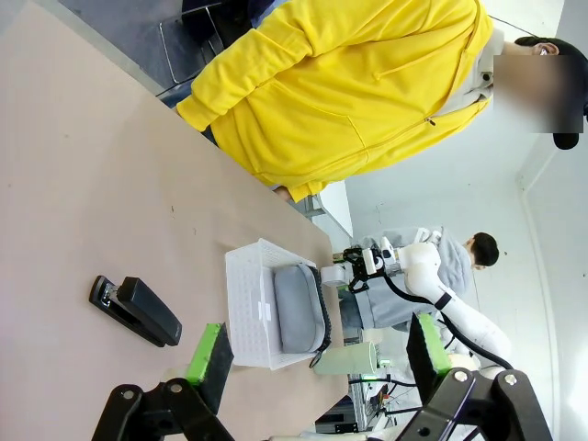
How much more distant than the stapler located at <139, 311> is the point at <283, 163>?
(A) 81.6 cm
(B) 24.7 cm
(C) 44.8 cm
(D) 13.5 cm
C
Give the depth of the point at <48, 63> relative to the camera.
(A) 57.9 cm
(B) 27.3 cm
B
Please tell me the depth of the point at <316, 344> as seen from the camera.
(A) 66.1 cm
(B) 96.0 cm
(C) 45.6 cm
A
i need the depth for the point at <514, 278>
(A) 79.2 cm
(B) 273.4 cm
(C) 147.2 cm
B
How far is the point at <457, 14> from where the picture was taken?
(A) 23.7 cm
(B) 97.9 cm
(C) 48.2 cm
C
